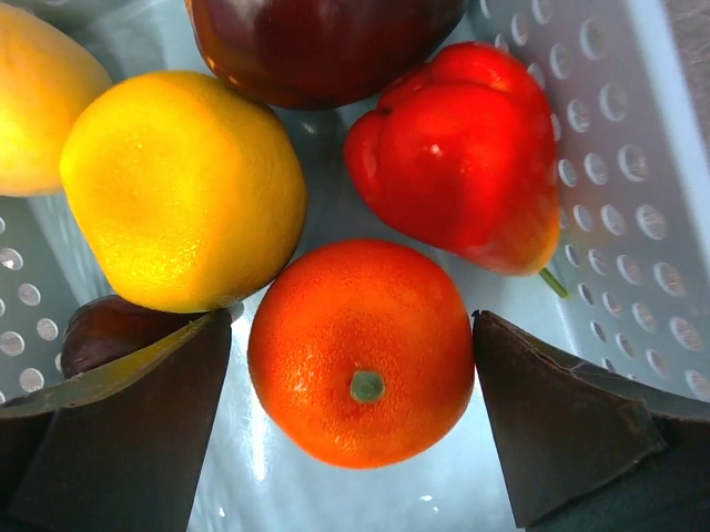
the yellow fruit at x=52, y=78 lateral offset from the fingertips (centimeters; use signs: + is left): 9
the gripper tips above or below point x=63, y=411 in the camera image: above
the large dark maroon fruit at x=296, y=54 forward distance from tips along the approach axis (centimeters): 3
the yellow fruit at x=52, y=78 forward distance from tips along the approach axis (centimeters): 5
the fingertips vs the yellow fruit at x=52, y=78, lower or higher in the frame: lower
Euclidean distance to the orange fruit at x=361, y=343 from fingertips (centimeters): 3
